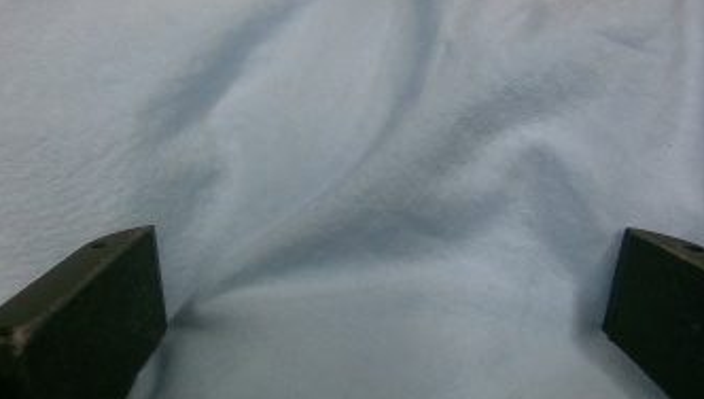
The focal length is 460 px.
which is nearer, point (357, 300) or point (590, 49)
From the camera's viewpoint, the closer of point (357, 300) and point (590, 49) is point (357, 300).
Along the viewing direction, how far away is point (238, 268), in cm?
The image puts point (238, 268) at a depth of 10.0 centimeters.
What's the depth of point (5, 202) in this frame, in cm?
Point (5, 202) is at a depth of 10.9 centimeters.
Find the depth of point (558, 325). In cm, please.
Point (558, 325) sits 9.7 centimeters from the camera.
